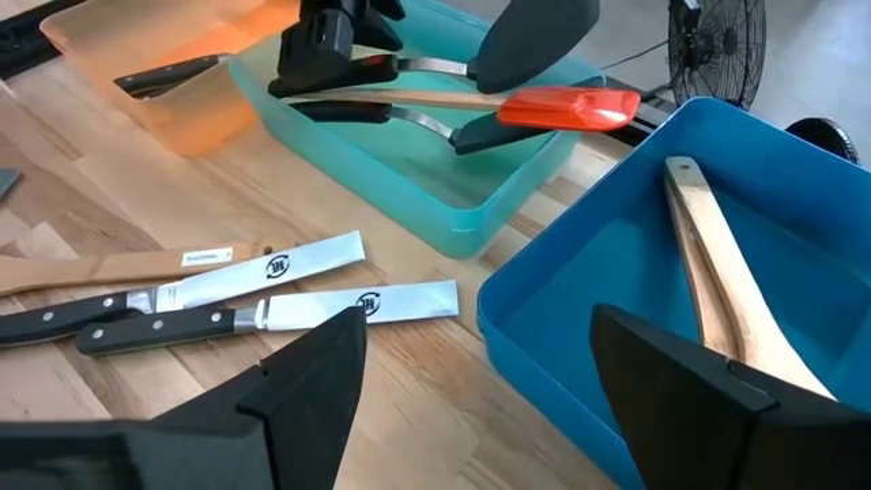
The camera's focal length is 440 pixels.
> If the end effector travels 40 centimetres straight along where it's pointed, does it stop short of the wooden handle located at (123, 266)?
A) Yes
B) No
B) No
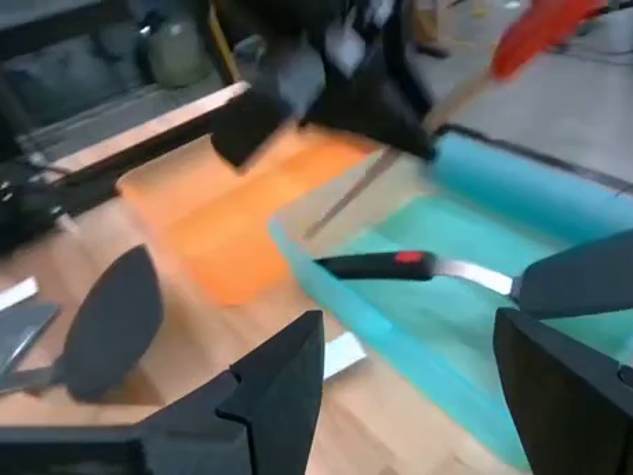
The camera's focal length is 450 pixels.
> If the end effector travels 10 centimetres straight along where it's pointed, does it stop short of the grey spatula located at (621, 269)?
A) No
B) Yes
B) Yes
